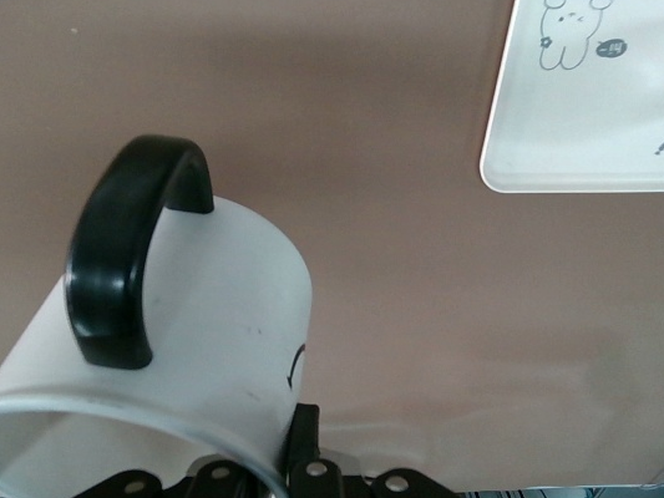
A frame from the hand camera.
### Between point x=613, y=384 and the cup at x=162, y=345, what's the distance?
Just about 767 mm.

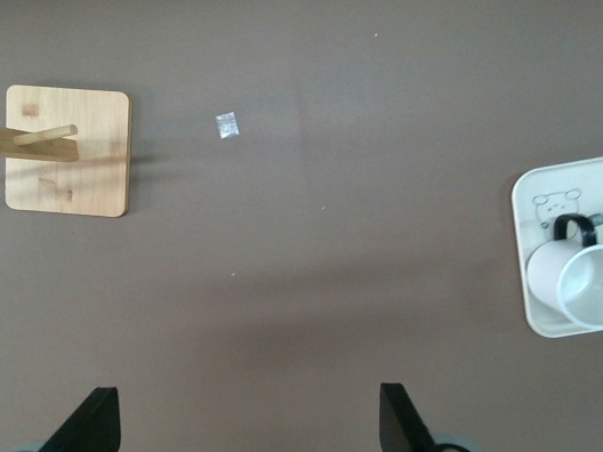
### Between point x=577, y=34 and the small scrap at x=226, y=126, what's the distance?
Just about 444 mm.

